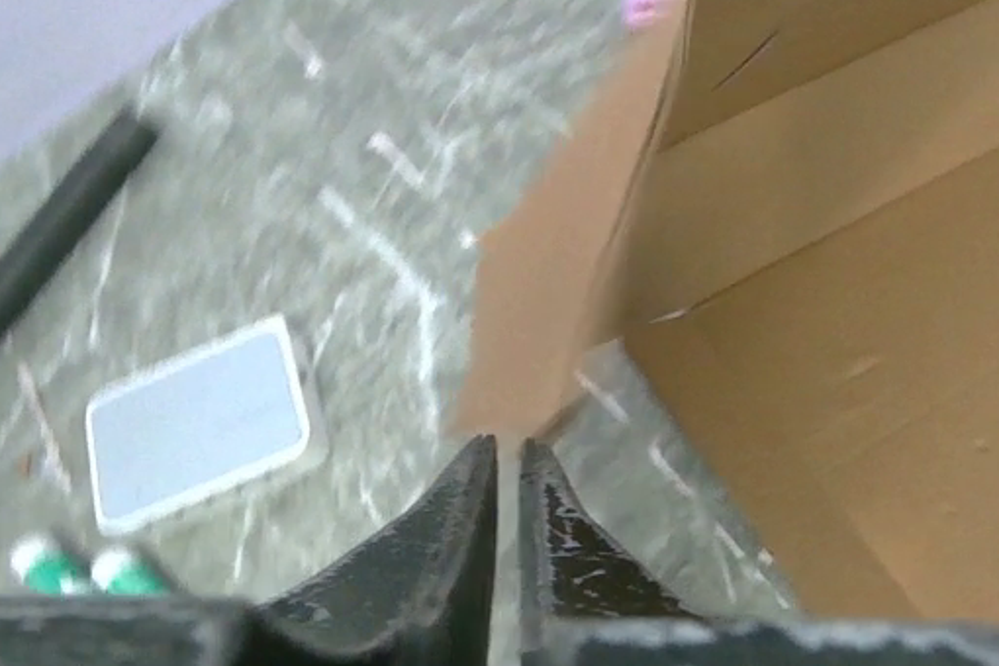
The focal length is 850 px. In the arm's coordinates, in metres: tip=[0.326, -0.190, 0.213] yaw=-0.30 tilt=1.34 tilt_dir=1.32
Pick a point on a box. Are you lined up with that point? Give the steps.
Box: at (958, 224)
Spot straight below the gripper: (624, 622)
Error right in the picture ≈ 0.137 m
Error up in the picture ≈ 0.141 m
Picture right, in the arm's axes = (cos(yaw), sin(yaw)) = (cos(-0.30), sin(-0.30)) = (0.955, -0.296)
Picture up, in the arm's axes = (-sin(yaw), cos(yaw)) = (0.296, 0.955)
Move = error right · picture right + error up · picture up = 0.137 · (0.955, -0.296) + 0.141 · (0.296, 0.955) = (0.173, 0.094) m
Target = tip + move = (0.326, -0.190) + (0.173, 0.094) = (0.499, -0.096) m
Distance to move = √(0.173² + 0.094²) = 0.197 m
Lined up (within 0.02 m)? 0.197 ≥ 0.02, so no
